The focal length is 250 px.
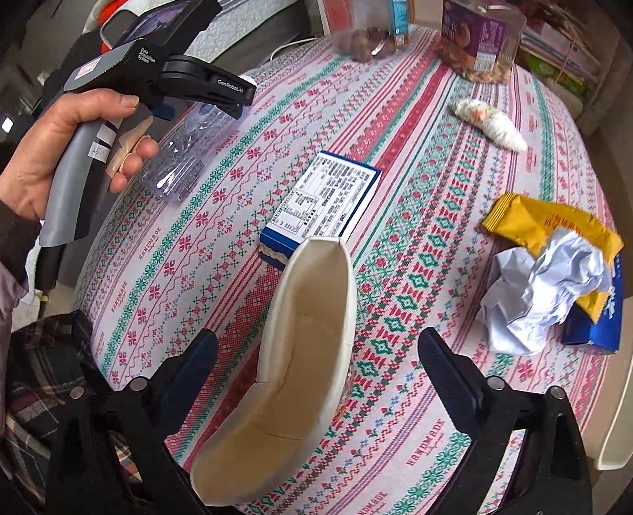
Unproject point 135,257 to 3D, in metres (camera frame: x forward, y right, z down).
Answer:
(0.232, -0.204, -0.001)

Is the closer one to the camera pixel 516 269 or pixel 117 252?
pixel 516 269

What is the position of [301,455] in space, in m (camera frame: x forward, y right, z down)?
(0.071, -0.006, 0.071)

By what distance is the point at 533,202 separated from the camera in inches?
6.20

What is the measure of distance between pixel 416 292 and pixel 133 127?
24.6 cm

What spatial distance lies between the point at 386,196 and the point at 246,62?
2.678 ft

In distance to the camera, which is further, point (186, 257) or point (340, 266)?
point (186, 257)

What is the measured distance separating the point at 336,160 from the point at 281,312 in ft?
0.49

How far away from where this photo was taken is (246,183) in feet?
0.76

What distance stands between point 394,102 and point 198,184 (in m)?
0.24

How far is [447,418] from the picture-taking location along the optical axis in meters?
0.14

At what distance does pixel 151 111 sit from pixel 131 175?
57 mm

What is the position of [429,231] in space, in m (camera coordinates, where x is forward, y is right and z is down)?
(0.186, 0.089, -0.021)

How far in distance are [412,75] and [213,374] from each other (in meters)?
0.41

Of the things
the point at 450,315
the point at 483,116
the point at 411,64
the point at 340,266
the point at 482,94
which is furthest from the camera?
the point at 411,64

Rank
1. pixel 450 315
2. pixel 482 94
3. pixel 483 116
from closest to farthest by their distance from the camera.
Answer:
pixel 450 315 < pixel 483 116 < pixel 482 94

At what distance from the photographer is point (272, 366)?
0.09 metres

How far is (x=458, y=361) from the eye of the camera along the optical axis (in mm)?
77

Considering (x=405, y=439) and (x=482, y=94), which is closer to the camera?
(x=405, y=439)

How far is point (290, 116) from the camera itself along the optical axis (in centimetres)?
25.7

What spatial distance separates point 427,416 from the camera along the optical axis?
13.9 centimetres

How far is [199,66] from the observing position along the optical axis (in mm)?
127

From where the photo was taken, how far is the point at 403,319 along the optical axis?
168 millimetres
